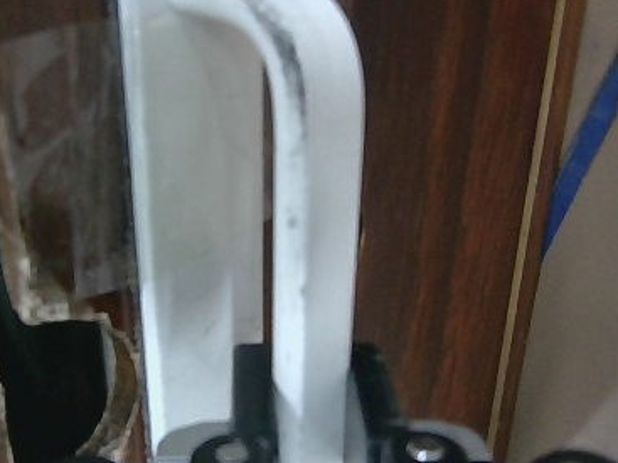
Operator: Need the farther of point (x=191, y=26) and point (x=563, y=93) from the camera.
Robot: point (x=563, y=93)
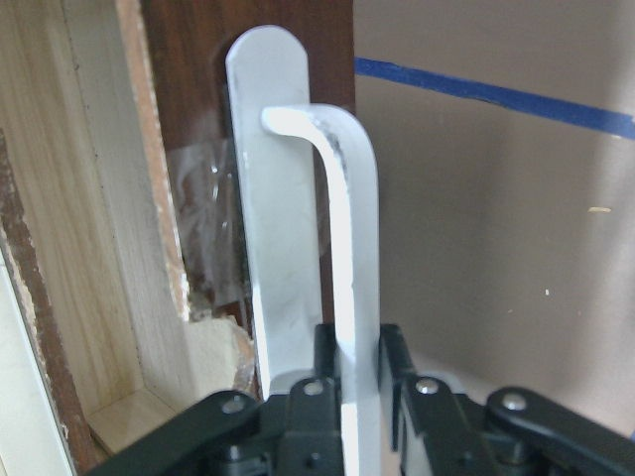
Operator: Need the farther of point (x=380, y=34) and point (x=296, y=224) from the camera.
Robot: point (x=380, y=34)
